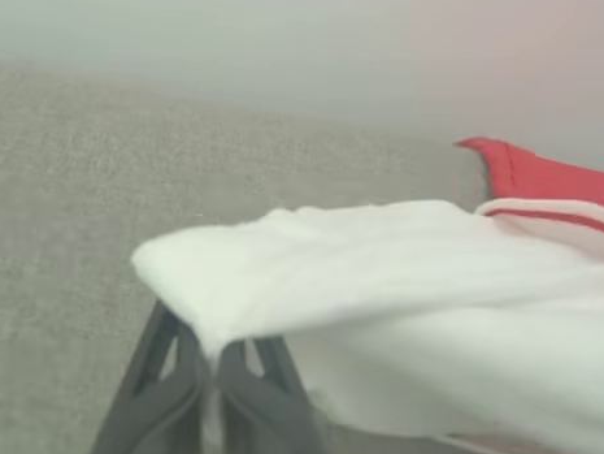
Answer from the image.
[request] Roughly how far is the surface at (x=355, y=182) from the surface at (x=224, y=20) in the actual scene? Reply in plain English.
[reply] The distance of the surface at (x=355, y=182) from the surface at (x=224, y=20) is about 218 mm.
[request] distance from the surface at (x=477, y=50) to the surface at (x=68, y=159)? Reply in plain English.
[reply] The real-world distance between the surface at (x=477, y=50) and the surface at (x=68, y=159) is approximately 318 mm.
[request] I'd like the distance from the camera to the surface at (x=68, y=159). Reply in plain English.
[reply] The distance between the lens and the surface at (x=68, y=159) is 257 mm.
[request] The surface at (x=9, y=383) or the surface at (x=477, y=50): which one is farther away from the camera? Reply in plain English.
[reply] Between the surface at (x=9, y=383) and the surface at (x=477, y=50), the one lying at greater depth is the surface at (x=477, y=50).
